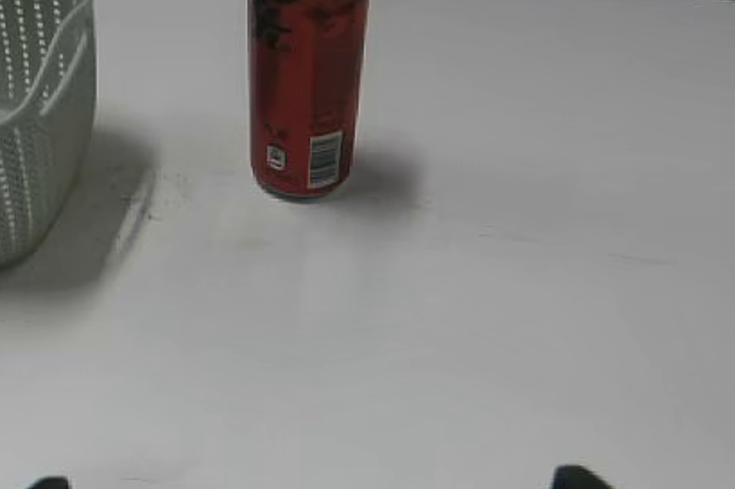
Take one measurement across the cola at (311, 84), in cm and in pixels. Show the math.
Real size ≈ 5.2 cm
Edge pixels: (250, 84), (359, 84)
Size in pixels = 359 - 250 = 109 px
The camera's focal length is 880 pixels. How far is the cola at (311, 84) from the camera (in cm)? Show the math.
Depth = focal length * real size / size in pixels = 880 * 5.2 / 109 = 42.0 cm
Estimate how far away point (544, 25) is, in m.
0.582
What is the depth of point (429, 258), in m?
0.440
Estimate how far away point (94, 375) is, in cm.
38.5
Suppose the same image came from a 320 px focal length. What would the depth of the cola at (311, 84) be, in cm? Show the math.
Depth = focal length * real size / size in pixels = 320 * 5.2 / 109 = 15.3 cm
